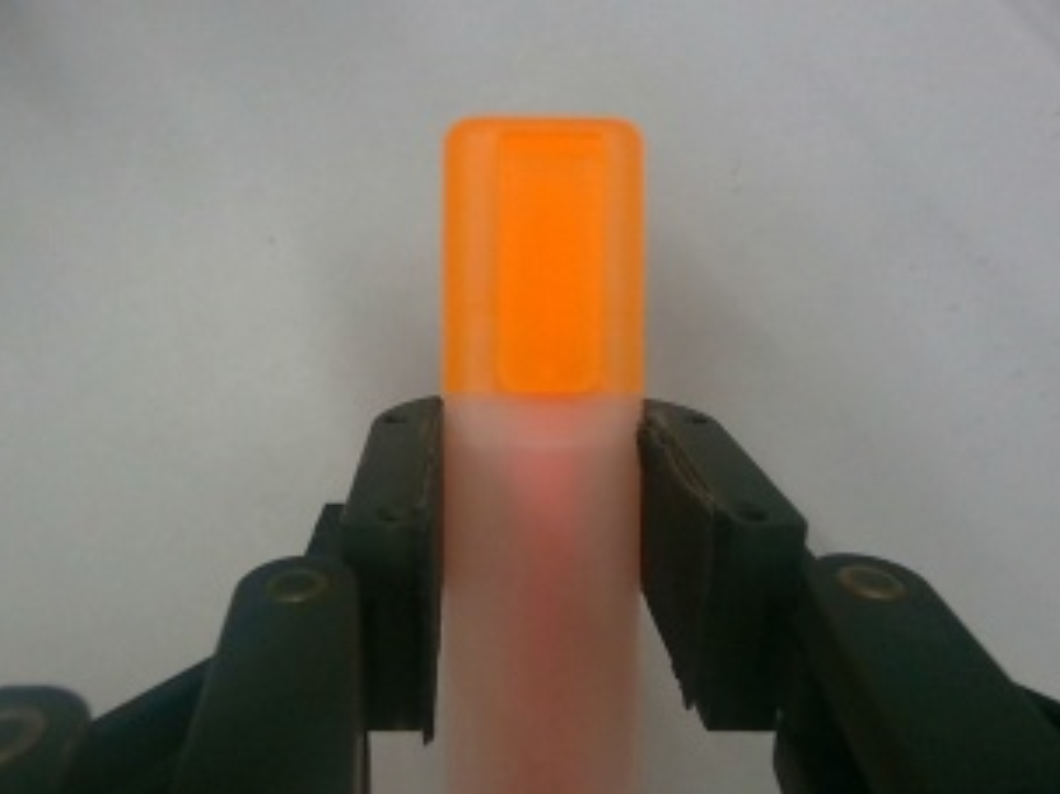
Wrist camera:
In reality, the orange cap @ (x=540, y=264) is 2.2 centimeters wide.
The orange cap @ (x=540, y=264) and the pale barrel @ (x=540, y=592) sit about 3.7 centimeters from each other.
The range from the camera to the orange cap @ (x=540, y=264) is 8.4 centimeters.
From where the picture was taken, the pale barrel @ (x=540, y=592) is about 8.6 centimeters away.
